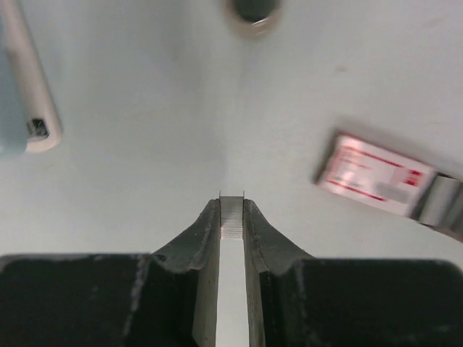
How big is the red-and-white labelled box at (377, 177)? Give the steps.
Actual size ≈ 6.6 cm
Endpoints: (329, 159), (421, 194)
Size in pixels = sqrt((421 - 329)^2 + (194 - 159)^2) = 98 px
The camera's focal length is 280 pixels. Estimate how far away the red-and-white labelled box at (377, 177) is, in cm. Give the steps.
Distance from the camera = focal length * actual size / size in pixels = 280 * 6.6 / 98 = 18.9 cm
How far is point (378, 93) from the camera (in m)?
0.181
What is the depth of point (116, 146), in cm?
19.6
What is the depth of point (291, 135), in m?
0.190
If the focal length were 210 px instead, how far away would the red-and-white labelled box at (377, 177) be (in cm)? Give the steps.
Distance from the camera = focal length * actual size / size in pixels = 210 * 6.6 / 98 = 14.1 cm
